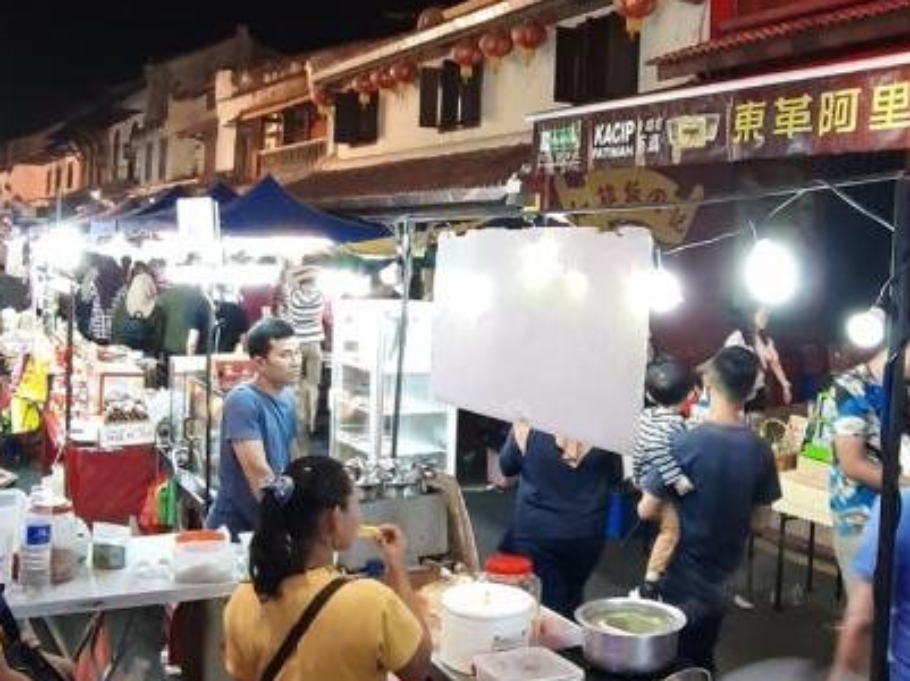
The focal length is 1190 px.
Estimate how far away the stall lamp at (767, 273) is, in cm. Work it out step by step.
Endpoints: (769, 237), (769, 310)
Actual size ≈ 33.0 cm
Apparent size = 310 - 237 = 73 px
Distance from the camera = focal length * actual size / apparent size = 1190 * 33.0 / 73 = 537.9 cm
